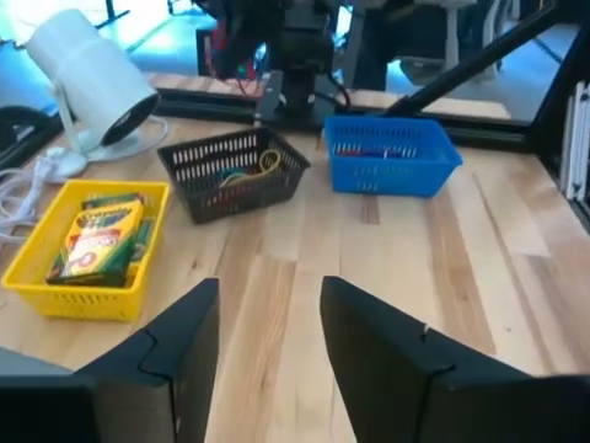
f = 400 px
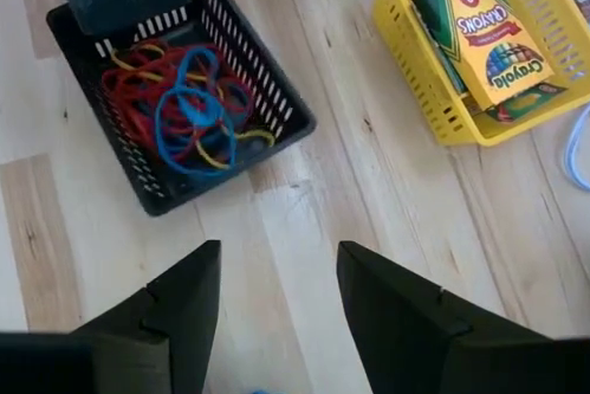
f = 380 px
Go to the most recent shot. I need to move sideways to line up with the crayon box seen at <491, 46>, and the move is 0.165 metres to the right.
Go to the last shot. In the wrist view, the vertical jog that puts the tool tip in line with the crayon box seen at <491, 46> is 0.056 metres up.
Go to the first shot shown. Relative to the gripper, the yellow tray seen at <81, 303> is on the left.
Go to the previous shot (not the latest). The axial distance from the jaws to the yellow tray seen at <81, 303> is 0.193 metres.
